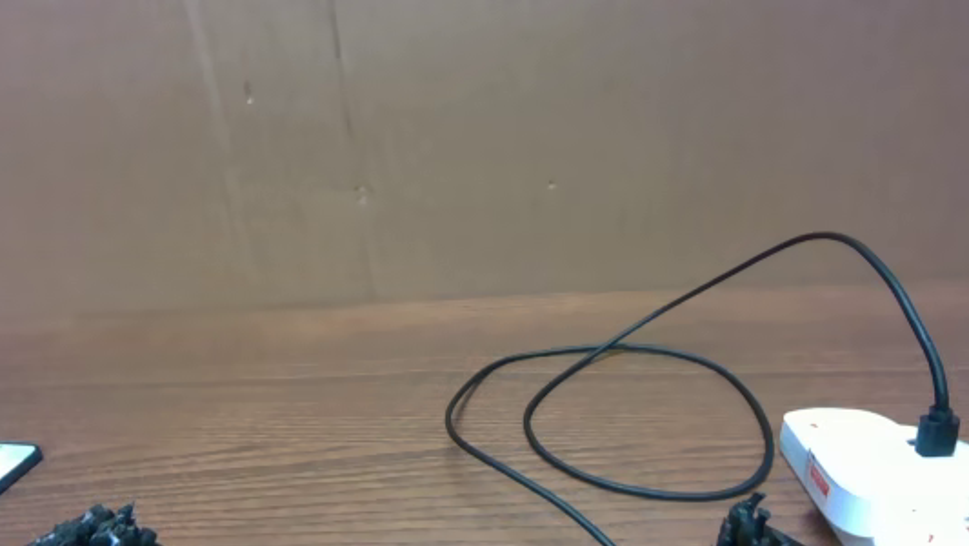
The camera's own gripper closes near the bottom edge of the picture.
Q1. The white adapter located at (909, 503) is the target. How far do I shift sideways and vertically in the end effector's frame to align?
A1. right 8.6 inches; down 4.5 inches

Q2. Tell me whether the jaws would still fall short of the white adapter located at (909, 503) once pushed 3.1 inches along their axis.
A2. yes

